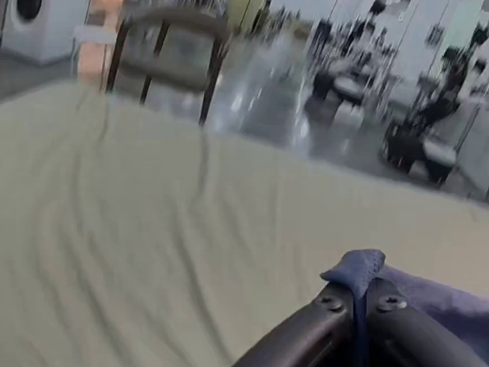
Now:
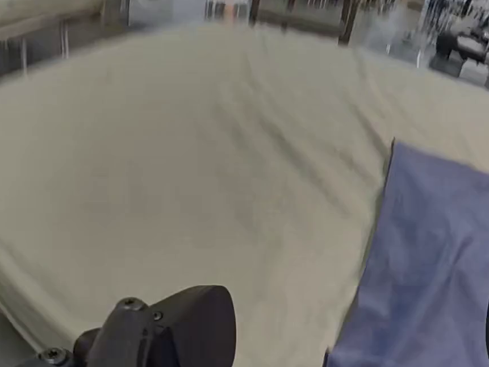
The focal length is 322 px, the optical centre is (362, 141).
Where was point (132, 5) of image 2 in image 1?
[6, 28]
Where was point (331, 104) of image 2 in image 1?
[156, 235]
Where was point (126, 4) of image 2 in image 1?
[1, 25]
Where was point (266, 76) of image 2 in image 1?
[93, 192]
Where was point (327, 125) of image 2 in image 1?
[147, 274]
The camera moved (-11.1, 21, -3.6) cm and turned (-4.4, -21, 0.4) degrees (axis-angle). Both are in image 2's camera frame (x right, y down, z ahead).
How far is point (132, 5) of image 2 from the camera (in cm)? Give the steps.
Same point in image 1: (6, 28)
Lens distortion: too large to triangulate
Depth by eye ≈ 236.3 cm
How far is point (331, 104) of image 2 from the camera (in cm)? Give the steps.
Same point in image 1: (156, 235)
Lens distortion: too large to triangulate
Depth by eye ≈ 65.8 cm
